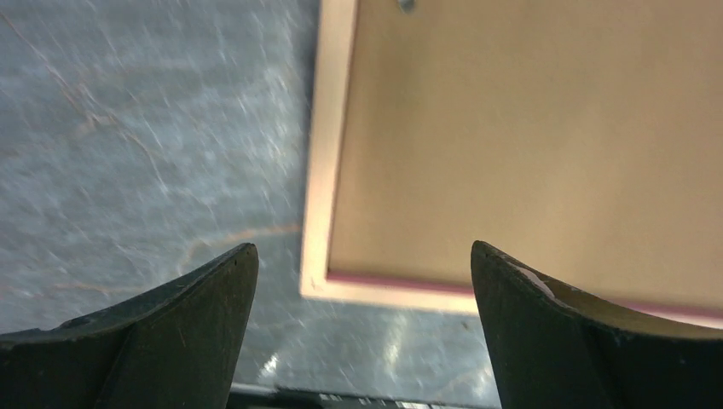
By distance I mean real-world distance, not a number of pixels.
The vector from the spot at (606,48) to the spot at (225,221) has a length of 24 centimetres.
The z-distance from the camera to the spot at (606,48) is 19 centimetres.
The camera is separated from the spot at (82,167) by 22 centimetres.
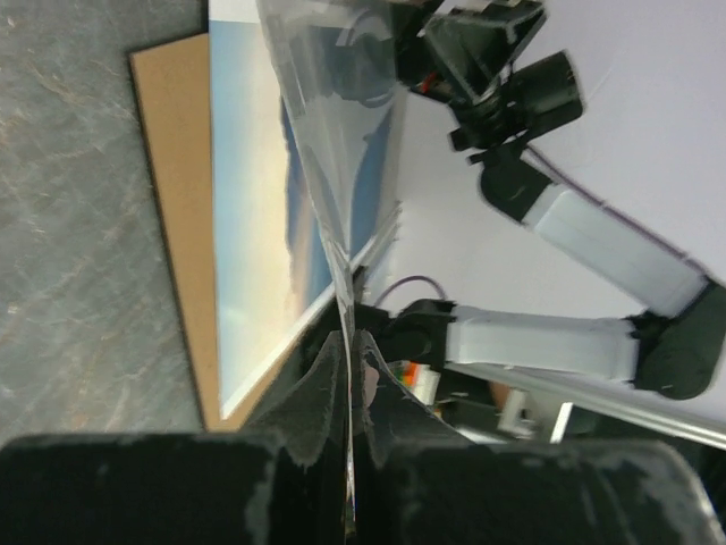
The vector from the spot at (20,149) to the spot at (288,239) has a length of 25 centimetres.
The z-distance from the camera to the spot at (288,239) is 42 centimetres.
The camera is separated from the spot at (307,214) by 45 centimetres.
